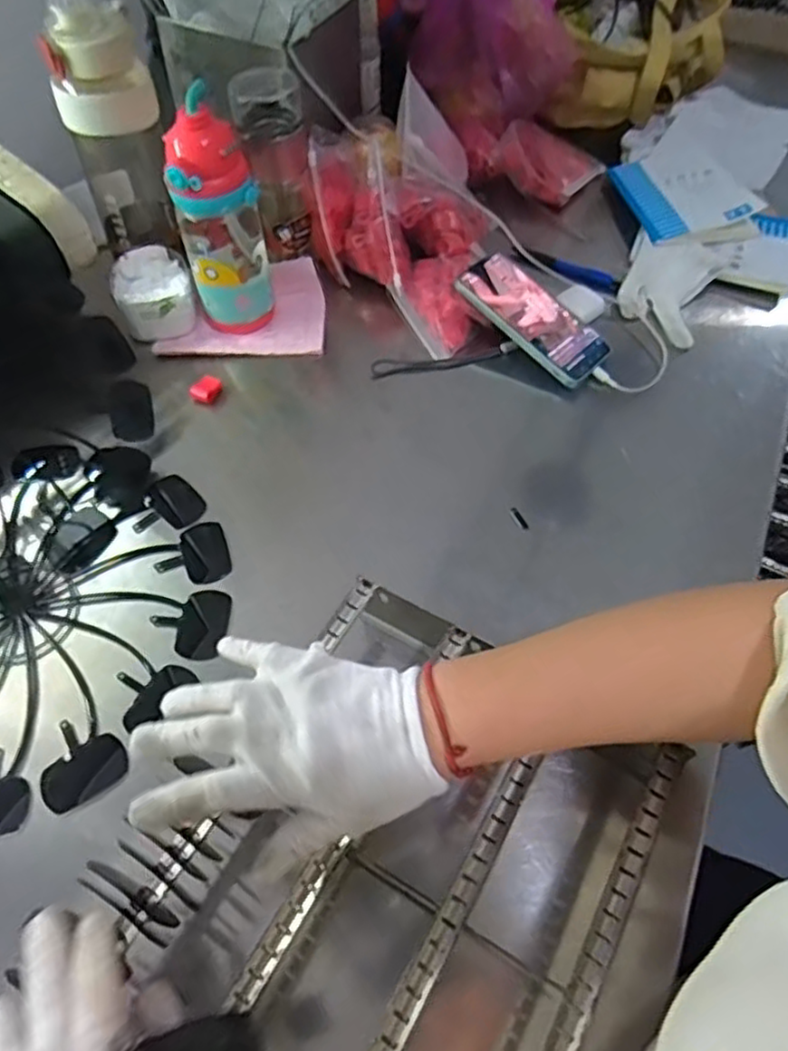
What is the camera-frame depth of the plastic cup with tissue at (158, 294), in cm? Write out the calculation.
Opposite edges: (153, 244), (153, 344)
Actual span across the line of sight ≈ 10.2 cm
Span in pixels = 344 - 244 = 100 px
Focal length ≈ 690 px
Depth = focal length · actual span / span in pixels = 690 · 10.2 / 100 = 70.4 cm
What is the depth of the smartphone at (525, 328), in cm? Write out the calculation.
Opposite edges: (469, 267), (593, 374)
Actual span across the line of sight ≈ 16.3 cm
Span in pixels = √((593 - 469)² + (374 - 267)²) = 164 px
Depth = focal length · actual span / span in pixels = 690 · 16.3 / 164 = 68.6 cm
